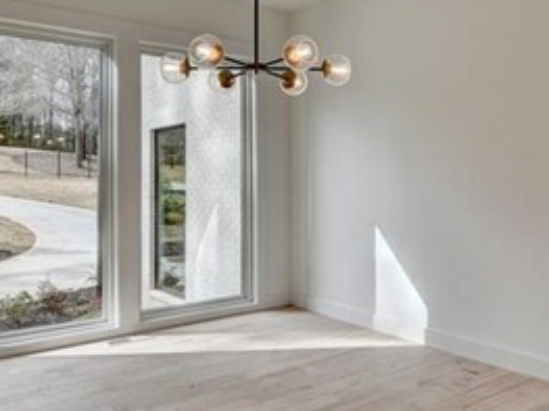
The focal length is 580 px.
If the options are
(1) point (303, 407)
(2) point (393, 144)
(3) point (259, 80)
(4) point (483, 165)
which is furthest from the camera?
(3) point (259, 80)

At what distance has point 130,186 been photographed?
15.0 feet

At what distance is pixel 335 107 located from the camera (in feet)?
16.3

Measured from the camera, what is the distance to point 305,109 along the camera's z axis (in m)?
5.33

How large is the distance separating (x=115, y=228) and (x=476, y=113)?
2793 millimetres

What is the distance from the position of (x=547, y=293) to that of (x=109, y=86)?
11.4 ft

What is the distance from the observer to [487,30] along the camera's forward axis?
3.67 m

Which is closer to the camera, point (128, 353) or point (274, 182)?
point (128, 353)

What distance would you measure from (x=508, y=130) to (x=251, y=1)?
268cm

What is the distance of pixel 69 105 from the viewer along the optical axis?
4.47 metres

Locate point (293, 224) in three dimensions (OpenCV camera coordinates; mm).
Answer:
(200, 171, 5511)

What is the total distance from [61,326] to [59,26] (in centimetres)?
220

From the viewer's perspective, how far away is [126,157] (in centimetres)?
453

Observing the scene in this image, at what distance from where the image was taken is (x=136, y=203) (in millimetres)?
4589

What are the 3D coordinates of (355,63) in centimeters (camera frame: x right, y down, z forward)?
(69, -118, 469)

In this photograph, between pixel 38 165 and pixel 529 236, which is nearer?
pixel 529 236

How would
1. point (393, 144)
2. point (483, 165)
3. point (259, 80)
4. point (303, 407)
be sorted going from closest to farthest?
point (303, 407)
point (483, 165)
point (393, 144)
point (259, 80)

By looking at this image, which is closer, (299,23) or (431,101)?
(431,101)

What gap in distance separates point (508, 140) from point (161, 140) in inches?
110

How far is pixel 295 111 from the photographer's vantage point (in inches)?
214

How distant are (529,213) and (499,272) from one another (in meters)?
0.44

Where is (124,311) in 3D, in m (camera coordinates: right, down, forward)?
(-1.14, 0.81, 4.59)

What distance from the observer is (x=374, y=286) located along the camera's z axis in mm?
4641
